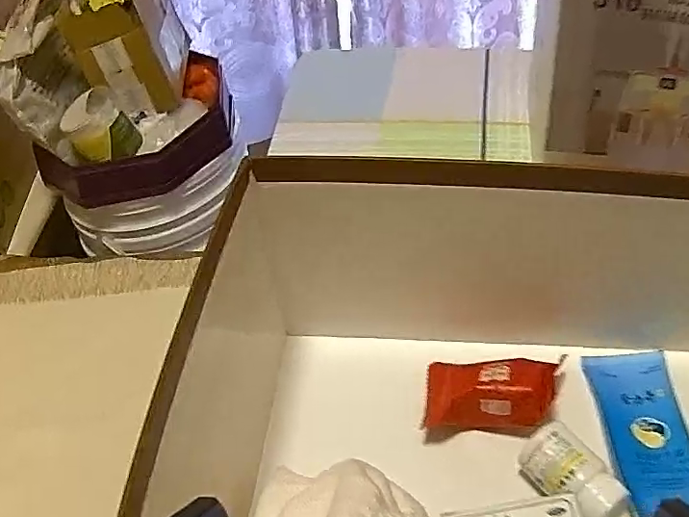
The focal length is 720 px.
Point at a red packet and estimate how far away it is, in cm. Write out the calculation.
Position in the image: (510, 394)
Edge pixels: (427, 394), (554, 394)
Apparent size = 554 − 427 = 127 px
True size ≈ 5.9 cm
Distance = focal length × true size / apparent size = 720 × 5.9 / 127 = 33.4 cm
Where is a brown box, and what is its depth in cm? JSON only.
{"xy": [131, 46], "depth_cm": 80.6}
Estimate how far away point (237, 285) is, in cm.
28.3
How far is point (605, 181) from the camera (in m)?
0.283
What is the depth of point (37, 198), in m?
0.962
